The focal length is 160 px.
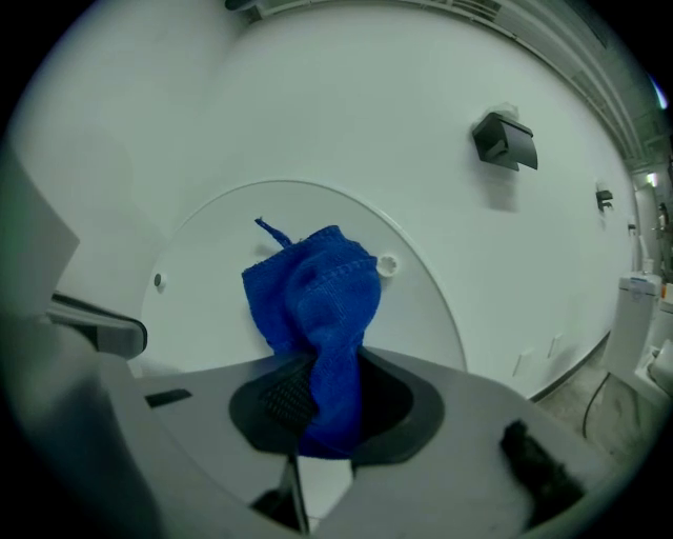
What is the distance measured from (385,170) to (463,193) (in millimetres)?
206

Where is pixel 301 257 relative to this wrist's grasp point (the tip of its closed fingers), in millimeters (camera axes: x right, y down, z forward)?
(-20, -61, 3)

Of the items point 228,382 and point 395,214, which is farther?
point 395,214

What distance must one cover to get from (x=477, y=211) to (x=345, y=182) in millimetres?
344

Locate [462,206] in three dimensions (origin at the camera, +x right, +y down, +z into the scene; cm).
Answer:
(30.3, -15.1, 31.9)

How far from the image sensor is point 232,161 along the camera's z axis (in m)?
0.362

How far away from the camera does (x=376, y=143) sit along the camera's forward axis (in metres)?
0.331

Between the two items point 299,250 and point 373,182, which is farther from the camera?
point 373,182

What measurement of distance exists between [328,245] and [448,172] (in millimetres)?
418

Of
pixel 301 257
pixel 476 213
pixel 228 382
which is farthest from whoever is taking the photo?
pixel 476 213

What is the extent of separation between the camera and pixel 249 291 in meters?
0.112

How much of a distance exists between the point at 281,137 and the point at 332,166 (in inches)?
7.32

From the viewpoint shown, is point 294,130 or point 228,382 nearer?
point 228,382

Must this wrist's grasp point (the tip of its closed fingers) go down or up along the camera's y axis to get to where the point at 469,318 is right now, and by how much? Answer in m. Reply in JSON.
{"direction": "down", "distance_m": 0.072}

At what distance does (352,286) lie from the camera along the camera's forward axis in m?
0.093

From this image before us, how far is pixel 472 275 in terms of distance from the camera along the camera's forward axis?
327 mm

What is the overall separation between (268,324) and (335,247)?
0.253 feet

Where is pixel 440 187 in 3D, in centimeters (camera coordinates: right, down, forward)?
(24.5, -19.5, 32.2)

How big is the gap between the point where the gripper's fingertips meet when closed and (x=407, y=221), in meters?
0.326

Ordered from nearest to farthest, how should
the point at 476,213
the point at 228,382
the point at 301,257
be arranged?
the point at 228,382, the point at 301,257, the point at 476,213

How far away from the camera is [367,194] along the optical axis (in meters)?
0.343

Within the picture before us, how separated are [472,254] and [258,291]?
0.451 meters

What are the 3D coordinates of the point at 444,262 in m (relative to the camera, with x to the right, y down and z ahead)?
(0.249, -0.013, 0.336)

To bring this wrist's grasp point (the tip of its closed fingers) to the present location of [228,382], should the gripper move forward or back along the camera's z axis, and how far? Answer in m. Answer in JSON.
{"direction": "back", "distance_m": 0.059}

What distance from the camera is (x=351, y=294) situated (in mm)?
92

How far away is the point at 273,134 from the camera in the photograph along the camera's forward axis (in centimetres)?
35.3

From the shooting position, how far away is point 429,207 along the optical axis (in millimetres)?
331
